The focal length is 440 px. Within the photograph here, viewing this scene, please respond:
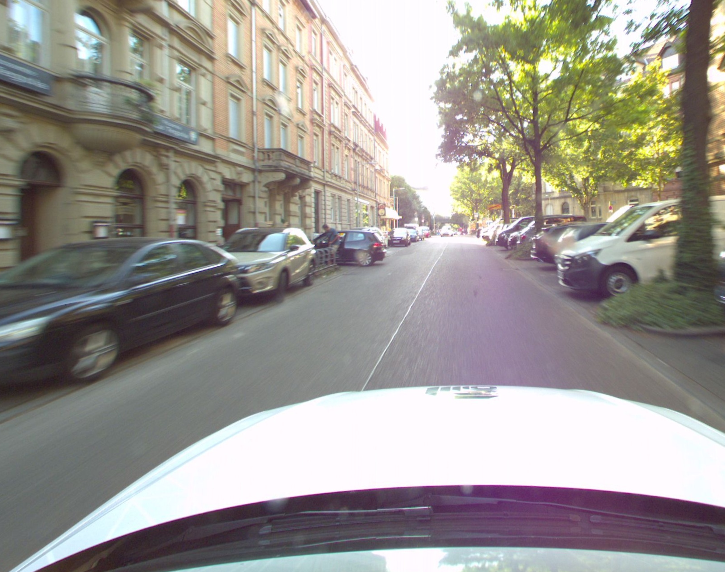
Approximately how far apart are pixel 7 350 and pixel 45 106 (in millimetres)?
8249

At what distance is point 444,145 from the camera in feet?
93.5

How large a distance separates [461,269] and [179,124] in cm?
1070

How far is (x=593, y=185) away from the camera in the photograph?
4341 centimetres

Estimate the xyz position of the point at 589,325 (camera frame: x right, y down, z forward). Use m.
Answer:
(3.41, 0.62, 6.17)

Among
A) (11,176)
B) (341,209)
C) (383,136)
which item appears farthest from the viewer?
(383,136)

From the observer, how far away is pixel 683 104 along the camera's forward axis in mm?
5303

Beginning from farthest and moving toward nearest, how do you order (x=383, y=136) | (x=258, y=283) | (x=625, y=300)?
(x=383, y=136)
(x=258, y=283)
(x=625, y=300)

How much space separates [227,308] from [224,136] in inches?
498

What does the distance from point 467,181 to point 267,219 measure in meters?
50.4

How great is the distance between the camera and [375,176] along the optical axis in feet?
163

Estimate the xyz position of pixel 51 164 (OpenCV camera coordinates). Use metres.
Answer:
(-7.31, -3.03, 12.08)

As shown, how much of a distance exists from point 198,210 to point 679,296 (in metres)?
16.2

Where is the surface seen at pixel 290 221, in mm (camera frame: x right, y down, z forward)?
(-3749, -3603, 25072)

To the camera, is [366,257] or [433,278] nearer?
[433,278]

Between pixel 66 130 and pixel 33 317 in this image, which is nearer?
pixel 33 317

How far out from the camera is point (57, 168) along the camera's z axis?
12134 millimetres

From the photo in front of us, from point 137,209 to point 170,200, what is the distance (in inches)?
35.8

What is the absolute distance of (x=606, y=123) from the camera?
16.1 meters

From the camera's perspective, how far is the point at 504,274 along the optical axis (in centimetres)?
1288

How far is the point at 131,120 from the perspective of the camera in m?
12.0

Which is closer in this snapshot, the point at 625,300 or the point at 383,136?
the point at 625,300

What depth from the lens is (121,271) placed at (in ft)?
19.9
